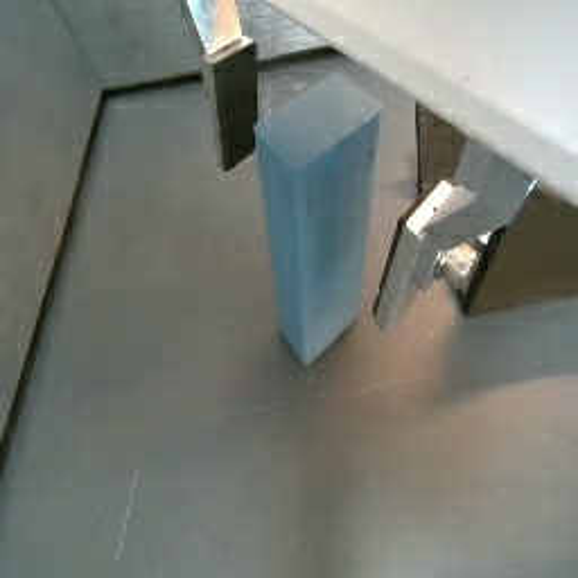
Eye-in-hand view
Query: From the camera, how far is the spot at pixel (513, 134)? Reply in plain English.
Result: Approximately 6.1 cm.
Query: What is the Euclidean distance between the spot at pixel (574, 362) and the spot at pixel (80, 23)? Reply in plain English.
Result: Roughly 41.8 cm in a straight line.
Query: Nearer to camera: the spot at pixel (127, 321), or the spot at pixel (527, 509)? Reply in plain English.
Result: The spot at pixel (527, 509).
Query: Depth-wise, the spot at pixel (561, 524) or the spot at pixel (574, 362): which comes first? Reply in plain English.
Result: The spot at pixel (561, 524) is closer.
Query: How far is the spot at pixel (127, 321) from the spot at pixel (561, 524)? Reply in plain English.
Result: It's about 23.1 cm.
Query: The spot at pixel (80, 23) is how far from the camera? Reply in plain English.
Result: The depth is 31.8 cm.
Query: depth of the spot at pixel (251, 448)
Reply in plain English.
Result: Somewhere near 17.5 cm.
